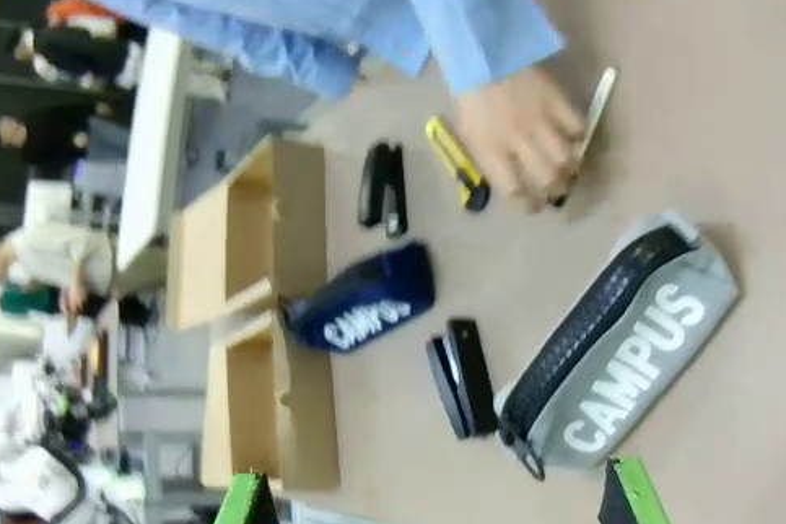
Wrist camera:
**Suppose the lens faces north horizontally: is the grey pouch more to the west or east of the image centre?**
East

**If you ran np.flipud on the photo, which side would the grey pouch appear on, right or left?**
Right

